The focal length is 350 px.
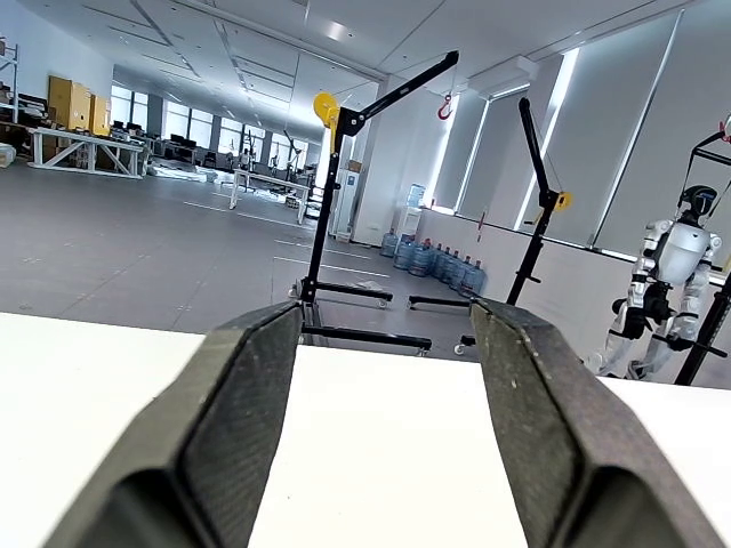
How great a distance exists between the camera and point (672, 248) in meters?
1.292

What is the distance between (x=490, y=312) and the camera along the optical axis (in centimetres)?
8.6

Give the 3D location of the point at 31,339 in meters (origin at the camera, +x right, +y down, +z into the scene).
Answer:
(-0.333, 0.047, 0.330)

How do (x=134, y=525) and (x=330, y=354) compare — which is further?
(x=330, y=354)

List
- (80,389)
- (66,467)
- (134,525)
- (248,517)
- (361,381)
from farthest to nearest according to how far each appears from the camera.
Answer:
1. (361,381)
2. (80,389)
3. (66,467)
4. (248,517)
5. (134,525)

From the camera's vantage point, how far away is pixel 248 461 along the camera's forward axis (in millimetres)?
68

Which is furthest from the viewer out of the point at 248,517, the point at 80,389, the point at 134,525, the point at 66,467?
the point at 80,389

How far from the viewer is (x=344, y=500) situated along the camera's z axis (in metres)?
0.251

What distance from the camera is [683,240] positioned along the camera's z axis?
1281 mm

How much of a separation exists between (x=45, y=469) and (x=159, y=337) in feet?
0.619

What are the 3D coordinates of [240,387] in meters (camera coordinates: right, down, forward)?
(-0.026, 0.018, 0.065)

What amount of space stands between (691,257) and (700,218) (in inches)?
6.80

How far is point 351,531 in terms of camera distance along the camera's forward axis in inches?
9.06

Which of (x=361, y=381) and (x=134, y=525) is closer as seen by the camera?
(x=134, y=525)

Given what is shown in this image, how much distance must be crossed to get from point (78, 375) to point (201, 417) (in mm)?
344

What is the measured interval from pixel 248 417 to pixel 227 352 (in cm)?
1.4

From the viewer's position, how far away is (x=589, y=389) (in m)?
0.060

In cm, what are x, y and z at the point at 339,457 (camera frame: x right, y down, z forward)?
(-3.2, 13.8, 28.8)

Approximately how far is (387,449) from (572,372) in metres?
0.279

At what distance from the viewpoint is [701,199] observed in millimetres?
1277

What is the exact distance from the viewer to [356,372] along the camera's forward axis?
16.66 inches

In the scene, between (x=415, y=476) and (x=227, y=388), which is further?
(x=415, y=476)

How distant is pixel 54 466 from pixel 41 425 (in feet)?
0.146
